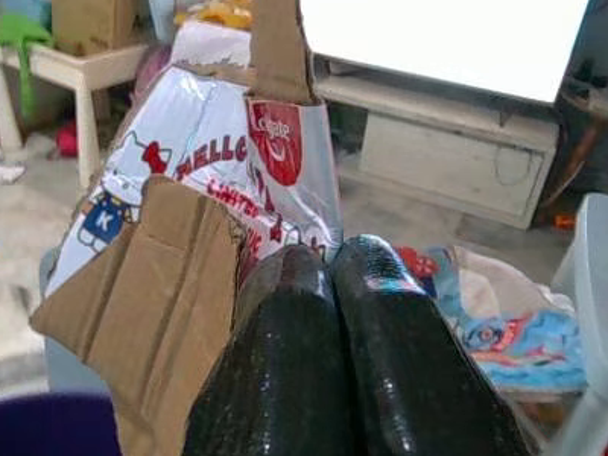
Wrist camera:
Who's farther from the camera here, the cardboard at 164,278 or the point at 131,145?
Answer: point at 131,145
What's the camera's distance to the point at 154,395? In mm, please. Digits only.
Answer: 150
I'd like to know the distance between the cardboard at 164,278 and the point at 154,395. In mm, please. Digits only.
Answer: 29
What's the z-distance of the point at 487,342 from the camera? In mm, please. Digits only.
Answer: 1089
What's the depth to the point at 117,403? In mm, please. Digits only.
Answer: 158
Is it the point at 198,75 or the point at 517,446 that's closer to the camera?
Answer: point at 517,446
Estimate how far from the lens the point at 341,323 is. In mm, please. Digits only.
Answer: 77
